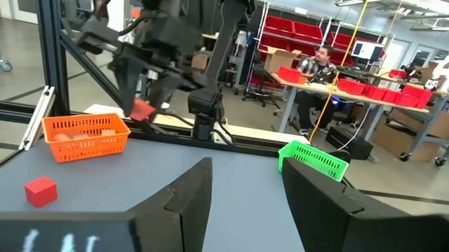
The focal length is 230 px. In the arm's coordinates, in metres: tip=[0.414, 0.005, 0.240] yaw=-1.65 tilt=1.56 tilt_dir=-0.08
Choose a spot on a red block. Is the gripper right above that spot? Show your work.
Red block: at (41, 191)
Spot straight below the gripper: below the image
Gap right in the image ≈ -0.253 m
Gap up in the image ≈ 0.183 m
Image right, in the arm's axes = (cos(yaw), sin(yaw)) = (cos(-1.65), sin(-1.65)) = (-0.079, -0.997)
Image up, in the arm's axes = (-sin(yaw), cos(yaw)) = (0.997, -0.079)
Move = gap right × image right + gap up × image up = -0.253 × (-0.079, -0.997) + 0.183 × (0.997, -0.079) = (0.202, 0.238) m
Target = tip + move = (0.414, 0.005) + (0.202, 0.238) = (0.616, 0.243) m
Length of the move = √(0.202² + 0.238²) = 0.312 m
Lined up (within 0.02 m)? 0.312 ≥ 0.02, so no
